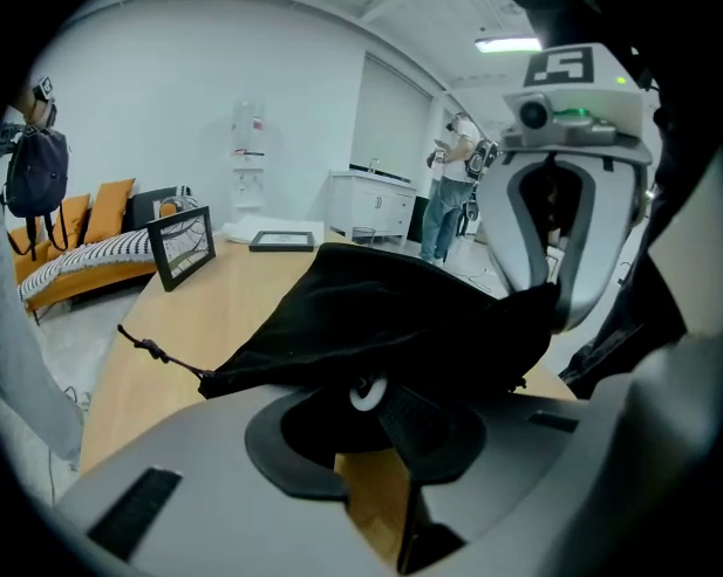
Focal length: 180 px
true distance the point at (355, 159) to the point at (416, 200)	1.0 metres
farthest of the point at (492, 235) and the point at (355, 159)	The point at (355, 159)
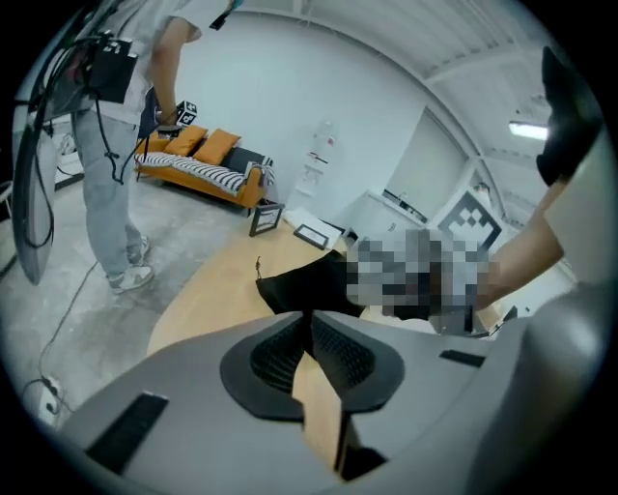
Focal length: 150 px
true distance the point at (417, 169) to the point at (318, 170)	1.8 metres
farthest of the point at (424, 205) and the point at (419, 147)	The point at (424, 205)
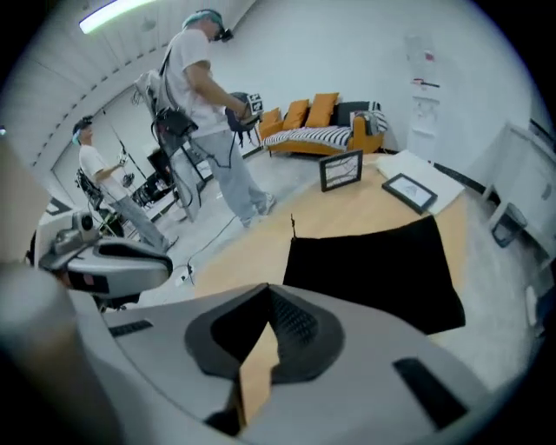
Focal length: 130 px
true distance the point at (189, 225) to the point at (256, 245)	1.5 metres
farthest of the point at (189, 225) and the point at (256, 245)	The point at (189, 225)
